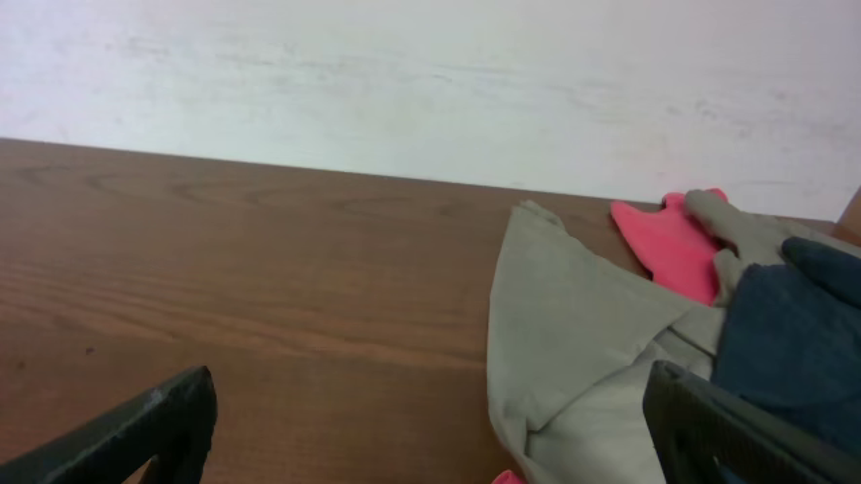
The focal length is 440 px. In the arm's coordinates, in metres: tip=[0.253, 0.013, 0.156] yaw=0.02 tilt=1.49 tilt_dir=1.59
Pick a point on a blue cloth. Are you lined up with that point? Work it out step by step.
Blue cloth: at (787, 365)
Spot straight below the gripper: below the picture
Gap right in the picture ≈ 0.256 m
Gap up in the picture ≈ 0.157 m
Picture right, in the arm's axes = (cos(yaw), sin(yaw)) = (cos(0.02), sin(0.02)) = (1.000, 0.020)
Picture up, in the arm's axes = (-sin(yaw), cos(yaw)) = (-0.020, 1.000)
Move = gap right × picture right + gap up × picture up = 0.256 × (1.000, 0.020) + 0.157 × (-0.020, 1.000) = (0.253, 0.162) m
Target = tip + move = (0.253, 0.013) + (0.253, 0.162) = (0.506, 0.175) m
Distance to move = √(0.253² + 0.162²) = 0.300 m
Lined up (within 0.02 m)? 0.300 ≥ 0.02, so no
